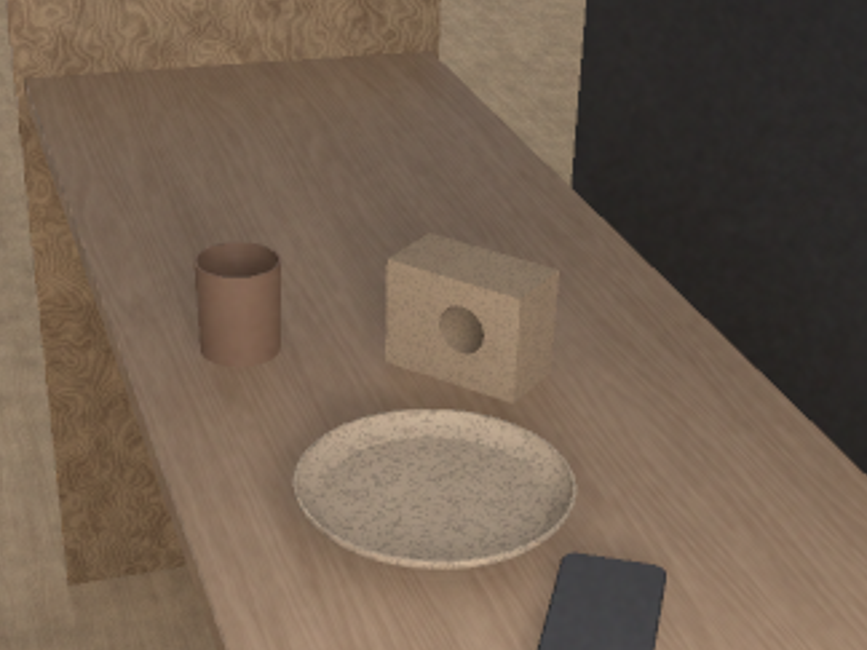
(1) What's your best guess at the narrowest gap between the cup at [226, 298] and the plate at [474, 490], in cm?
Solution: 14.9
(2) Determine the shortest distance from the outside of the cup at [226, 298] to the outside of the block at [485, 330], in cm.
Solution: 9.1
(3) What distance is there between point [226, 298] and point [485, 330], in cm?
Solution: 21.7
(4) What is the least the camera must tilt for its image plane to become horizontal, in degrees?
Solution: 63
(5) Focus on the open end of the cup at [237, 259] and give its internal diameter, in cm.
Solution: 6.8
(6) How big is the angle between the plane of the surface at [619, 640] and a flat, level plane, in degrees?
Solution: 0
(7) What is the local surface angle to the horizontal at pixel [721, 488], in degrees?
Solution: 0
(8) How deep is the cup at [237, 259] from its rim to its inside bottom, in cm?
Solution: 8.1
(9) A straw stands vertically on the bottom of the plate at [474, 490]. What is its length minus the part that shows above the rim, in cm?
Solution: 1.6
